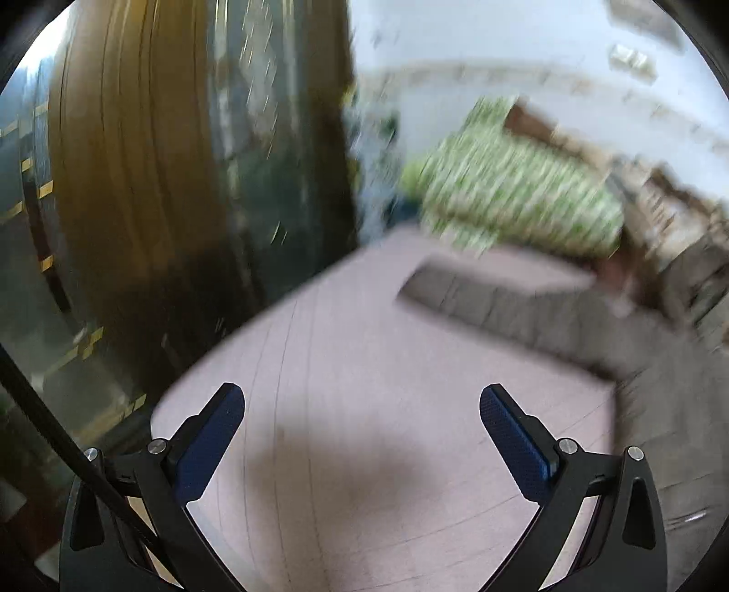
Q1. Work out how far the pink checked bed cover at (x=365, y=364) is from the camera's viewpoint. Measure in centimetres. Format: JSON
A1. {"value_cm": 36.0}

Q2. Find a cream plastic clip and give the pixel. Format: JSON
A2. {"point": null}

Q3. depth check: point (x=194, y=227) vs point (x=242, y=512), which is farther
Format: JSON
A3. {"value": "point (x=194, y=227)"}

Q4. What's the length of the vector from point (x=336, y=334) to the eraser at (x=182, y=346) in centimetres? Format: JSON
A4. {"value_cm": null}

